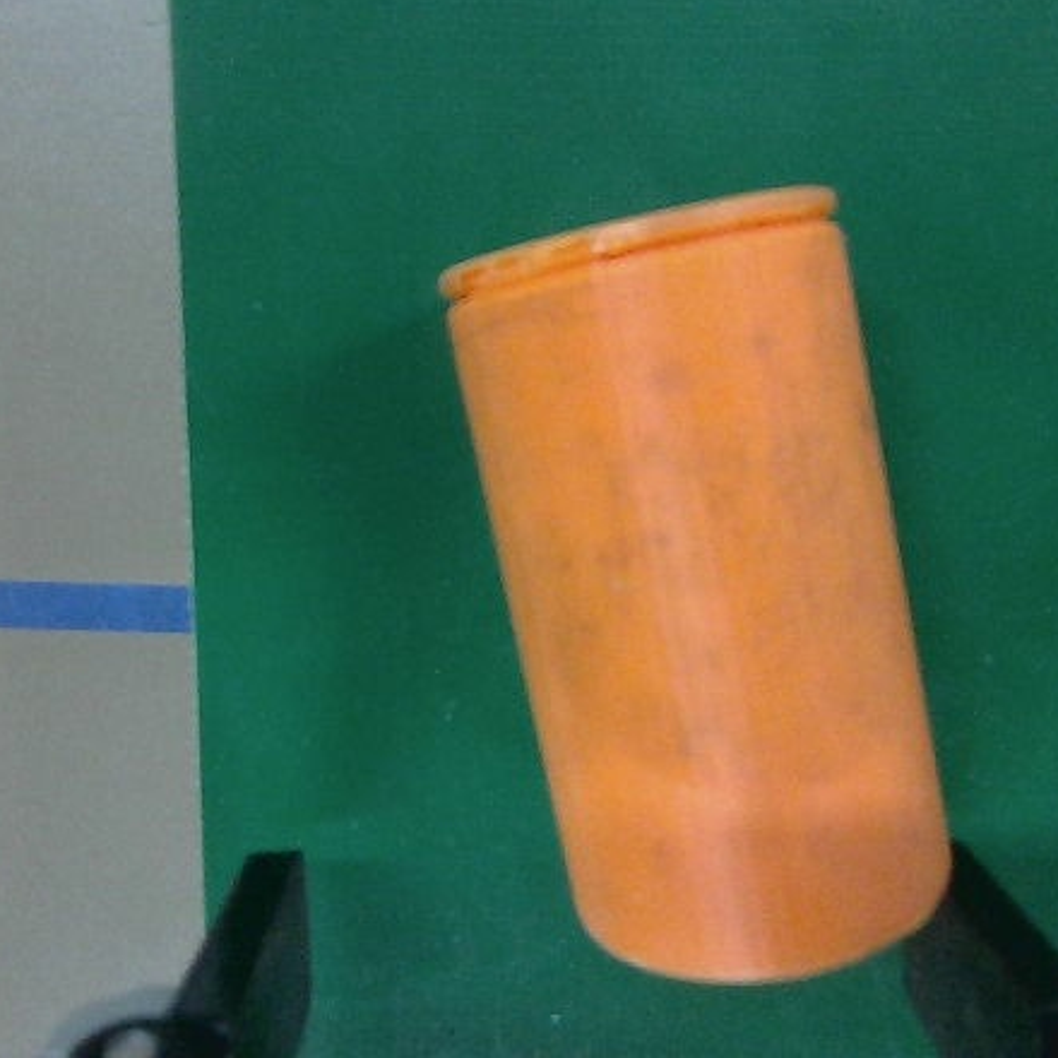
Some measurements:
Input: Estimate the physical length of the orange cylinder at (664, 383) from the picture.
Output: 3.2 in
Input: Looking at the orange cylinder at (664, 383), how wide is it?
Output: 1.7 in
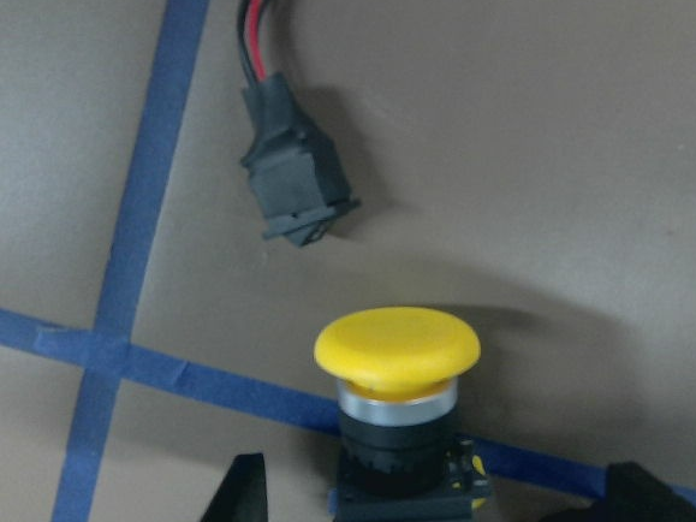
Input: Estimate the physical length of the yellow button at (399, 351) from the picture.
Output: 1.5 in
